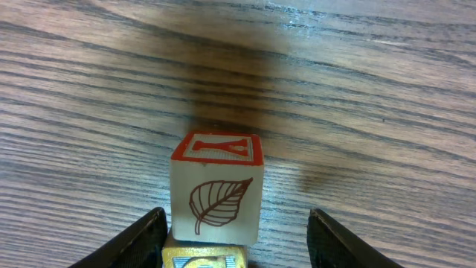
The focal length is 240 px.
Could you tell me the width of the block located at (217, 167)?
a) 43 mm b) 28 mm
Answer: b)
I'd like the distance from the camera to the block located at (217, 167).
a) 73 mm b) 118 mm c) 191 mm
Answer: a)
